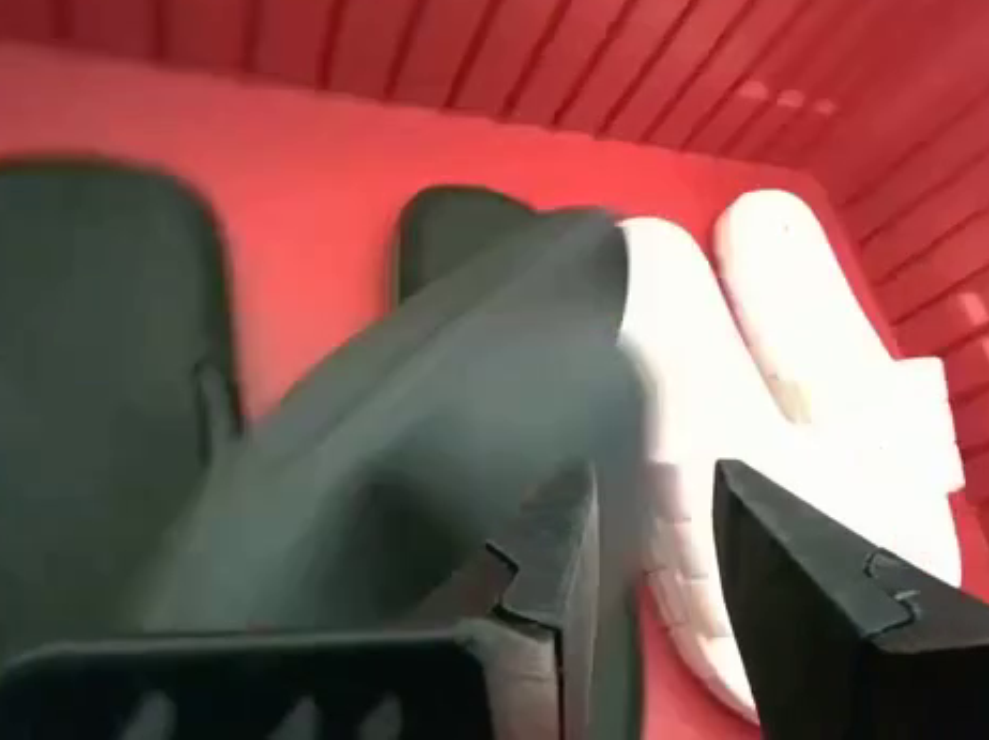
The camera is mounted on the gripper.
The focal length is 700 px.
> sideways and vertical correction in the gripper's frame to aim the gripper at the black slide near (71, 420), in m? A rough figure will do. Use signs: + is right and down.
(-0.17, 0.03)
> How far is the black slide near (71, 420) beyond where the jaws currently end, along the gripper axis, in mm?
91
